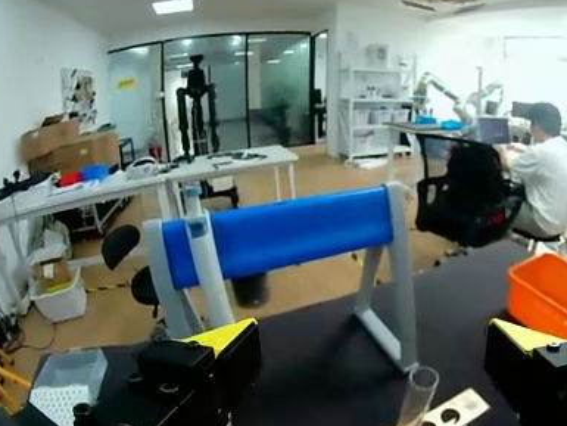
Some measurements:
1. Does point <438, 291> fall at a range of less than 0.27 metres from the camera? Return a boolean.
False
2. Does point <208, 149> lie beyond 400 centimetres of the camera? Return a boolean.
False
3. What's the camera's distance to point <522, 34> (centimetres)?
Maybe 373.9 centimetres.
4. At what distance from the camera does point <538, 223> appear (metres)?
About 1.335 metres from the camera.
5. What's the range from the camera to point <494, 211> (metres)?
Roughly 1.206 metres.
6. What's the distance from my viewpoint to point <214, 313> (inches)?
I'd say 11.6 inches.
